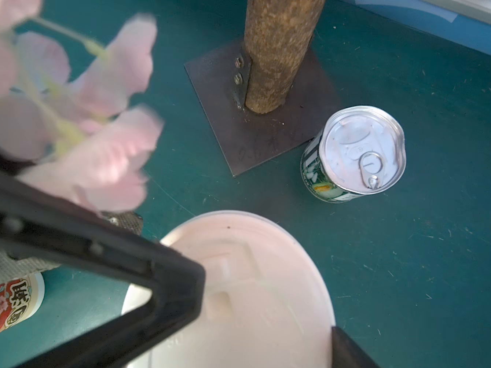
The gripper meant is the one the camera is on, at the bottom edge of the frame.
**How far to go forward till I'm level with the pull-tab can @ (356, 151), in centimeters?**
15.4 cm.

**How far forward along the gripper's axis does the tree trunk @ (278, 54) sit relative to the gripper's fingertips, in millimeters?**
161 mm.

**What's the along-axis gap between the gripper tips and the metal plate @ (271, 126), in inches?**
9.2 in.

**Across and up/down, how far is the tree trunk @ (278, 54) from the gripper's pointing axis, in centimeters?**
Right by 4.5 cm / up by 10.5 cm.

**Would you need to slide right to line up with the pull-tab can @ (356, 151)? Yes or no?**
Yes.

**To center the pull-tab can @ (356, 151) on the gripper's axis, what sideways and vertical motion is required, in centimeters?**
Right by 11.9 cm / up by 3.5 cm.

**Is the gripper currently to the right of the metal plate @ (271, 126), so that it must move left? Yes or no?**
No.

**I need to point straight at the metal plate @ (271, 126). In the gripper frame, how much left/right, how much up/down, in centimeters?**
Right by 5.9 cm / up by 4.4 cm.

